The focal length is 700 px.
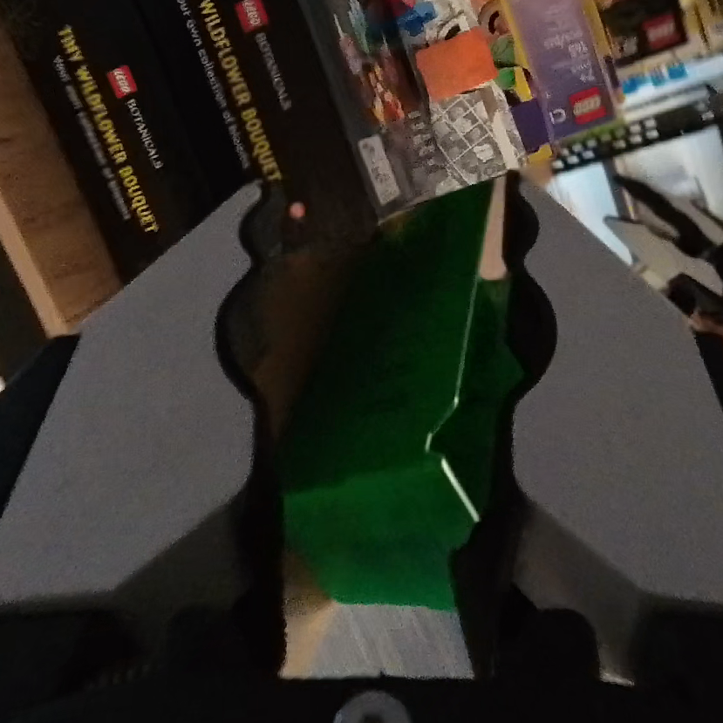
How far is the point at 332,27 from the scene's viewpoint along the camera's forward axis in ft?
0.776

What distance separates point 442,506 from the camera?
11.79 inches

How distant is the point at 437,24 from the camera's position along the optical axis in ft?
1.009

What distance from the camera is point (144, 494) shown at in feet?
0.252

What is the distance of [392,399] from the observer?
0.337 metres

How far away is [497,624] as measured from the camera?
0.296m

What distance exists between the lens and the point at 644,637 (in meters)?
0.067
